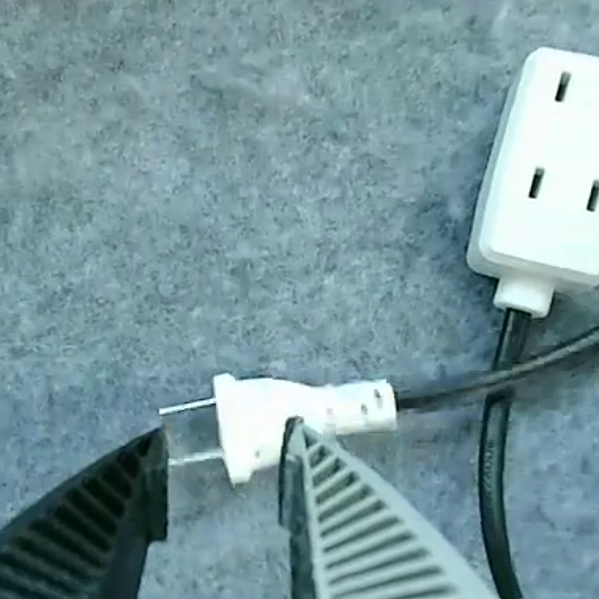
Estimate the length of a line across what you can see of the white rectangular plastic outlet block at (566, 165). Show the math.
Real size ≈ 5.7 cm
Opposite edges: (527, 314), (595, 56)
Size in the image = √((595 - 527)² + (314 - 56)²) = 267 px
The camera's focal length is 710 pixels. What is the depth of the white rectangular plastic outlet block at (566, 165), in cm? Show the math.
Depth = focal length · real size / size in the image = 710 · 5.7 / 267 = 15.2 cm
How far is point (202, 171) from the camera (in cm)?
18.4
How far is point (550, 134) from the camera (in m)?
0.154
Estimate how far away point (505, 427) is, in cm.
16.5
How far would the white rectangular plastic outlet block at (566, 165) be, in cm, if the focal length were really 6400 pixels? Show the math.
Depth = focal length · real size / size in the image = 6400 · 5.7 / 267 = 136.6 cm
